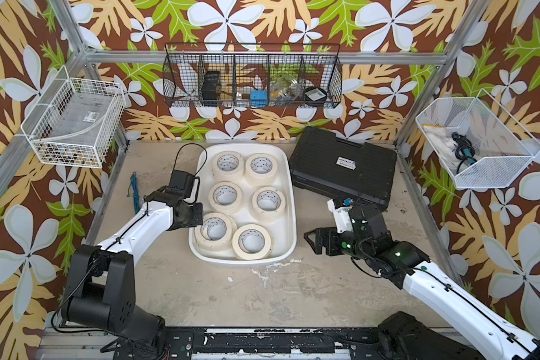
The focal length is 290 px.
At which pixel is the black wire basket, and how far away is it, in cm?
(206, 80), 101.5 cm
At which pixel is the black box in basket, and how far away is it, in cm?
(210, 81), 101.8 cm
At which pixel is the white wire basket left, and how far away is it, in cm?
(83, 119), 79.6 cm
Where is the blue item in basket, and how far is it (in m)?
(259, 98), 0.969 m
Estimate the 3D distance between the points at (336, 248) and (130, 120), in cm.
94.8
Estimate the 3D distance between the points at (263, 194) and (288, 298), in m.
0.33
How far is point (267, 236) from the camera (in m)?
0.88
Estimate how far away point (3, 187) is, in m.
0.60
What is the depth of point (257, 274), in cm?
88.2
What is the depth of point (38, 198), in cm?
76.1
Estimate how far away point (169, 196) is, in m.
0.66
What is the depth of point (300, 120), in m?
1.20
